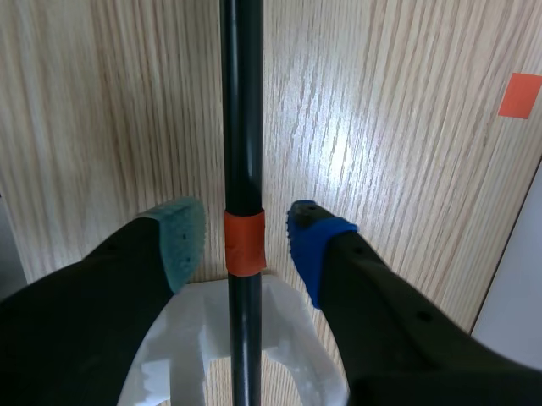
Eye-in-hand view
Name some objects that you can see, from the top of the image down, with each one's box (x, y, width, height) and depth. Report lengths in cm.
- black rod: [221, 0, 42, 406]; 7.7 cm
- orange tape square: [498, 73, 44, 46]; 14.8 cm
- orange tape square: [224, 211, 42, 66]; 9.4 cm
- white plastic holder: [118, 275, 230, 131]; 11.1 cm

